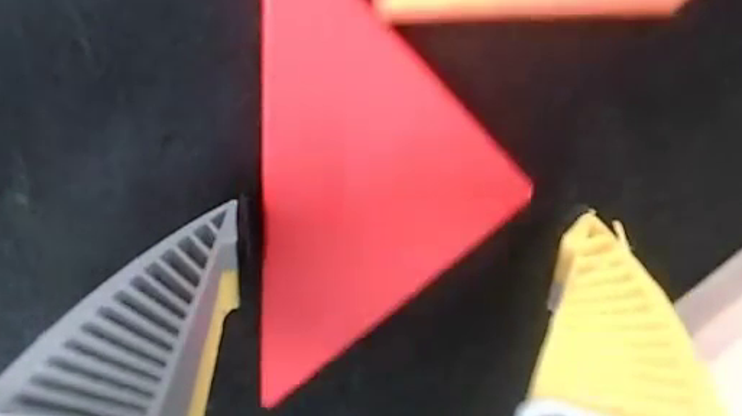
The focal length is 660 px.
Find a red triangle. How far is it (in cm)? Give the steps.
Location: (384, 181)
Edges: (262, 150), (501, 150)
Span in pixels = 501 − 262 = 239 px
Real span ≈ 4.6 cm
Distance from the camera = focal length × real span ÷ span in pixels = 660 × 4.6 ÷ 239 = 12.7 cm
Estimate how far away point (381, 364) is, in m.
0.147
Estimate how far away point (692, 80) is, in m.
0.125
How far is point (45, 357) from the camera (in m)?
0.086
